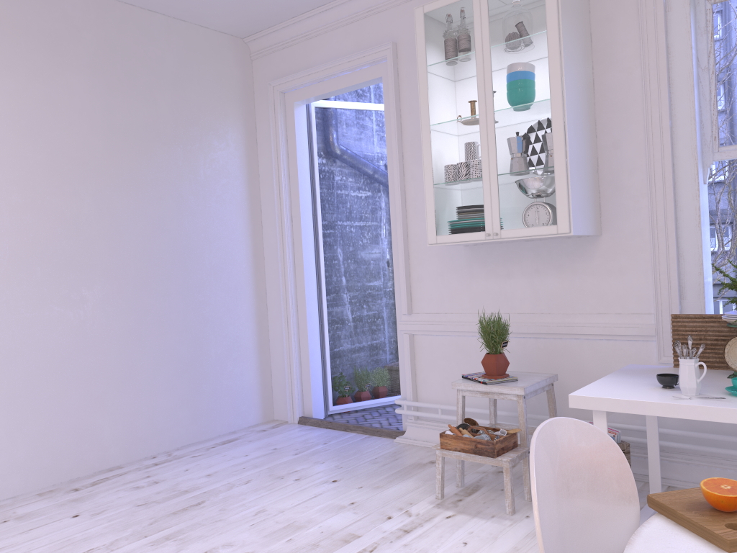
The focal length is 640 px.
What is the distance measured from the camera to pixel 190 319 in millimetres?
4404

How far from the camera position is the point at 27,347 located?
357 centimetres

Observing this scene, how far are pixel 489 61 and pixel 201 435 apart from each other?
3.07 m

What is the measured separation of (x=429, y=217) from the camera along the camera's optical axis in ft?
11.5

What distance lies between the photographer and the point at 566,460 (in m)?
1.20

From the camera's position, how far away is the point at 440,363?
13.0ft

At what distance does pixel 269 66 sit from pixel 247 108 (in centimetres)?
35

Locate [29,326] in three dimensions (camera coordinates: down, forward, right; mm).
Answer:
(281, 3583, -1901)

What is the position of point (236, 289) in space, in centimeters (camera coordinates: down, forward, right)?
(9, 473, -98)

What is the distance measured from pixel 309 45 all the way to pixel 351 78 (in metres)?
0.45

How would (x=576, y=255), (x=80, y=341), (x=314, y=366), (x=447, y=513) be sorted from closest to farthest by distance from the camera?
(x=447, y=513) → (x=576, y=255) → (x=80, y=341) → (x=314, y=366)

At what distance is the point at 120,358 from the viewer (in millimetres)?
3998

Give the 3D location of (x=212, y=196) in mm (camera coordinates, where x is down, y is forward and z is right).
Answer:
(-577, 4588, -1120)

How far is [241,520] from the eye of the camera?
297cm

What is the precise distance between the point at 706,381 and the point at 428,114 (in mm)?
1900

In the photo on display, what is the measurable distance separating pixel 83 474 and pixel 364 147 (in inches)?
120

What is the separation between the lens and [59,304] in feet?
12.2

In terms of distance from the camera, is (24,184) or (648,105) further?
(24,184)

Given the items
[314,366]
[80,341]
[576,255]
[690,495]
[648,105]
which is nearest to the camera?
[690,495]

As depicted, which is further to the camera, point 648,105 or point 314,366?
point 314,366

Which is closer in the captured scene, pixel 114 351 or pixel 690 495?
pixel 690 495

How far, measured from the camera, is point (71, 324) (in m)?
3.77

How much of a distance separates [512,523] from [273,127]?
324 centimetres
